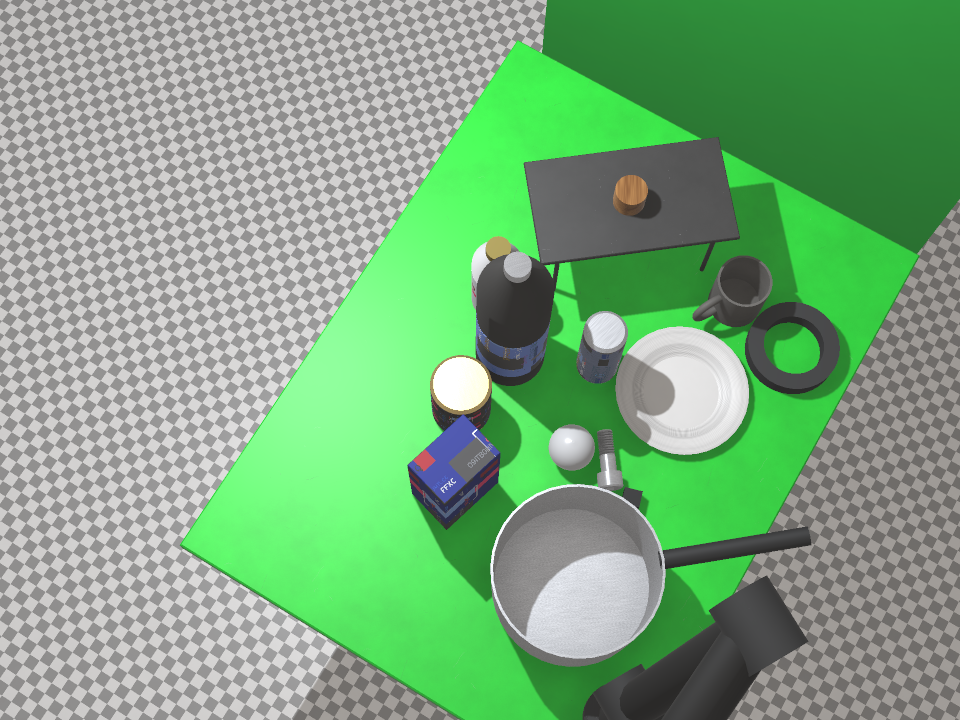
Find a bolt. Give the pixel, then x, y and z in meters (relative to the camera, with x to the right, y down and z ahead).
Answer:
(608, 463), at (0.158, 0.127, 1.830)

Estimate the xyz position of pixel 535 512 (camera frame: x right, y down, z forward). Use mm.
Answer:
(67, 185, 1805)

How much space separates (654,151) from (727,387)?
0.310m

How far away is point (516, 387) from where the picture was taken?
1885mm

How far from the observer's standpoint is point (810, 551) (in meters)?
2.548

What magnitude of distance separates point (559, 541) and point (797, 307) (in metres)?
0.427

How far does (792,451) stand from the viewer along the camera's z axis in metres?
1.862

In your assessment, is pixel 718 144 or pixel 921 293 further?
pixel 921 293

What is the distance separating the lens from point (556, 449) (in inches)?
71.34

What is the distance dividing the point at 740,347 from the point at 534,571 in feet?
1.287

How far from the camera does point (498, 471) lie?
70.36 inches

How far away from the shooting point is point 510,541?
1.821 meters

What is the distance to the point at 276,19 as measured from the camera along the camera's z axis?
2.850 m

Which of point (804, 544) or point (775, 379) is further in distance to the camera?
point (775, 379)

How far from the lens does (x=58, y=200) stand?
8.969 ft

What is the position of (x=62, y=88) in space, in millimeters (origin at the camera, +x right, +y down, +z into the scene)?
(-785, -511, 2802)

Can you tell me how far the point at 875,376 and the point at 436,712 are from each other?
96.8 centimetres

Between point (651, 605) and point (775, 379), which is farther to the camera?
point (775, 379)
